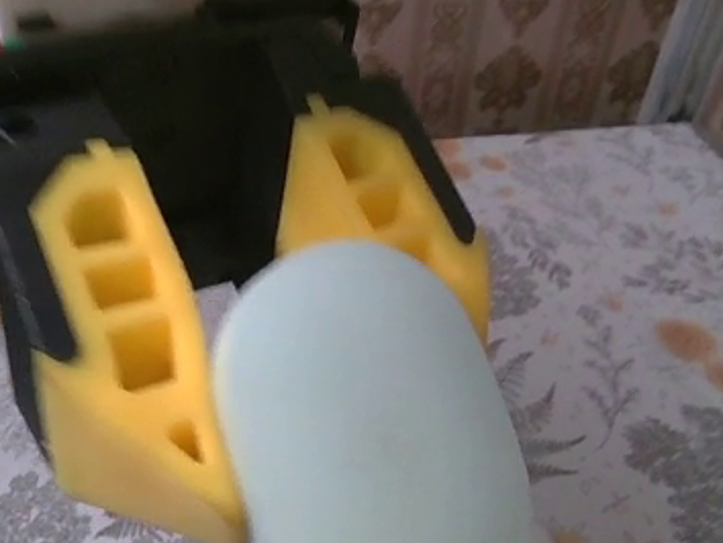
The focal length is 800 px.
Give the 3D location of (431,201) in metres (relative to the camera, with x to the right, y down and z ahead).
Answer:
(0.013, -0.013, 0.150)

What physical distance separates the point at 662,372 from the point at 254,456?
0.49 m

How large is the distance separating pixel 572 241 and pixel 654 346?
0.386ft

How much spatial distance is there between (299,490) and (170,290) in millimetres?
38

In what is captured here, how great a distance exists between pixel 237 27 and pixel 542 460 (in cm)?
38.4

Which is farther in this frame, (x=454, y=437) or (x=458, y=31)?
(x=458, y=31)

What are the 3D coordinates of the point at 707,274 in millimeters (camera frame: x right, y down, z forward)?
(259, 3, 632)

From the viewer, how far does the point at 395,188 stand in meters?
0.15

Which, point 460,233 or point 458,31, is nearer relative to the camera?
point 460,233

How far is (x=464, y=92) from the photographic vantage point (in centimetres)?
81.9

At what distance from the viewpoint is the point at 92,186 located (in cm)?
12.4

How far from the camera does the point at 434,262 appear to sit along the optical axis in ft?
0.48

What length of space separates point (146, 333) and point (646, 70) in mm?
830

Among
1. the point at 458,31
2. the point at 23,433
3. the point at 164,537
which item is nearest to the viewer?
the point at 164,537

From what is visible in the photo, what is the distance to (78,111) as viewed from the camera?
13.4 centimetres

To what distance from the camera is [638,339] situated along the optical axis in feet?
1.87

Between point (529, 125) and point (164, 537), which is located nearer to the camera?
point (164, 537)

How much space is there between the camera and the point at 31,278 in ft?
0.38

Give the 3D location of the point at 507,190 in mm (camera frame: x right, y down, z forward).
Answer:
(122, -68, 699)

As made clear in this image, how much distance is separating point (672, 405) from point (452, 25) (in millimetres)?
413

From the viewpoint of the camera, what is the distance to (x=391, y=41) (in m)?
0.76

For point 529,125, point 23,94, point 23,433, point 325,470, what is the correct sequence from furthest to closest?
point 529,125 → point 23,433 → point 23,94 → point 325,470

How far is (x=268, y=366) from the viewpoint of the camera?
10.8cm
